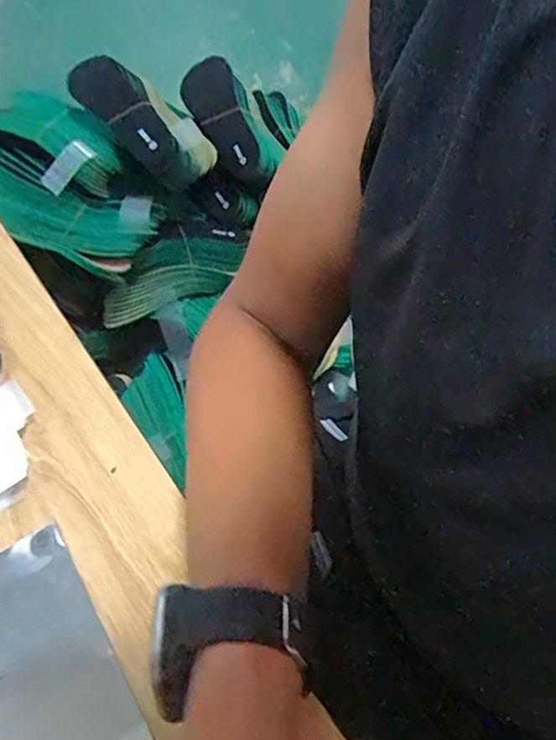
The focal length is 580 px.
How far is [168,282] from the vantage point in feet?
3.156

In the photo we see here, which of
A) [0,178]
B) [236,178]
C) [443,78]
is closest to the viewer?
[443,78]

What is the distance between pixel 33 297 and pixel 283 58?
75.38 inches

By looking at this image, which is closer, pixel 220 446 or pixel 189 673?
pixel 189 673

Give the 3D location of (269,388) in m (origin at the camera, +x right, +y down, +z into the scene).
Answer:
(-0.004, 0.010, 0.307)

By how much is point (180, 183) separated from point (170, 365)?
29.7 centimetres

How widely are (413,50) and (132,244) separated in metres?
0.742

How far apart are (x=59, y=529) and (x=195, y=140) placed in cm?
71.7

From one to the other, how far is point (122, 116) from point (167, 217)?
6.00 inches

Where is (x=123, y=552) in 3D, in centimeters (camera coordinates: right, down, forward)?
(-8.3, 9.8, 31.3)

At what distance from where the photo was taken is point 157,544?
0.312 metres

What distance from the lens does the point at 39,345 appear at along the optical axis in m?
0.408

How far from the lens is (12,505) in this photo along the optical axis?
334 millimetres

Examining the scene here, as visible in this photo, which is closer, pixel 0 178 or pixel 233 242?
pixel 0 178

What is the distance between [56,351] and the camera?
1.324 feet

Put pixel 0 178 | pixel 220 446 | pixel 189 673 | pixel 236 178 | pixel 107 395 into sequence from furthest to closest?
pixel 236 178
pixel 0 178
pixel 107 395
pixel 220 446
pixel 189 673

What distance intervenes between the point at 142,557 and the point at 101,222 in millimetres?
677

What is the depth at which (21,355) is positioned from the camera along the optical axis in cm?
40.4

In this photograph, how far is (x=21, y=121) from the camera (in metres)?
0.901

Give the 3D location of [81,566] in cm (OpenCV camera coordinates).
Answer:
(-10.5, 10.5, 31.0)

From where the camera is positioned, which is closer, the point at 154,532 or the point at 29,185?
the point at 154,532

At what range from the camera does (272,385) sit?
1.009 feet

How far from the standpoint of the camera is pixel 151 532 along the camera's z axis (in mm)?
317
